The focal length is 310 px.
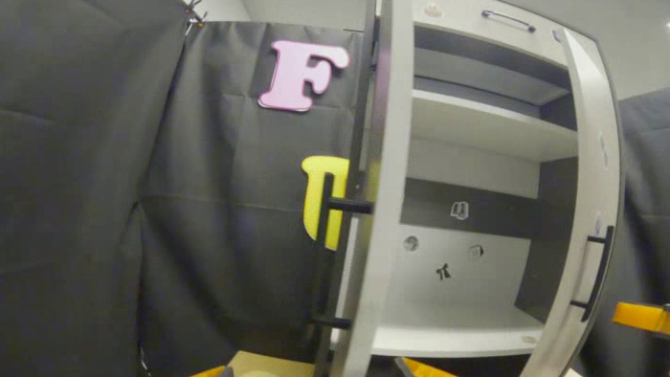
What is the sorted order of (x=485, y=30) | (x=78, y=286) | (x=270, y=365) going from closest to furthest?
1. (x=485, y=30)
2. (x=78, y=286)
3. (x=270, y=365)

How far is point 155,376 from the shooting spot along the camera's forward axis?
0.924 meters

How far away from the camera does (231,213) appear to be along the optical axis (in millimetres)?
980

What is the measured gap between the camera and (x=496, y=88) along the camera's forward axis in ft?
2.290

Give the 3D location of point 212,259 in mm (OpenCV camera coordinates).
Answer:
(-419, 275, 966)

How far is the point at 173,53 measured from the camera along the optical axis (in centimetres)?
100.3

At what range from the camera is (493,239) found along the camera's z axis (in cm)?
72.4

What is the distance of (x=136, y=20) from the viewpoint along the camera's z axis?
76.7cm

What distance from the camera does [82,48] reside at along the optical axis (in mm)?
585

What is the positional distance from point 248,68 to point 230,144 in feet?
1.126

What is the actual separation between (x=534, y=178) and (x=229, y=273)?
1019mm

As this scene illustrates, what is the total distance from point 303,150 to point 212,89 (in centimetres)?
45.4

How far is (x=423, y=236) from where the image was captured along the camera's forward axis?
2.405 ft

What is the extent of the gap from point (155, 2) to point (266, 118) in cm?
74.4

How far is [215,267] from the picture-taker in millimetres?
964

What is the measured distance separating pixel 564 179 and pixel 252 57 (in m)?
1.113

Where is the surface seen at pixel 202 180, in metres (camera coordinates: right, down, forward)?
(-0.458, -0.039, 0.993)

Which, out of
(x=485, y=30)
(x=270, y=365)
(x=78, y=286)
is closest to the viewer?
(x=485, y=30)

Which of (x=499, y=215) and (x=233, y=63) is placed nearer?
(x=499, y=215)

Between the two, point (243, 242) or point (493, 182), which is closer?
point (493, 182)

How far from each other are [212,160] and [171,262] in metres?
0.451

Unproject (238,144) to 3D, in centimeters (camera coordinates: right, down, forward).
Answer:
(-32.7, -17.5, 100.8)
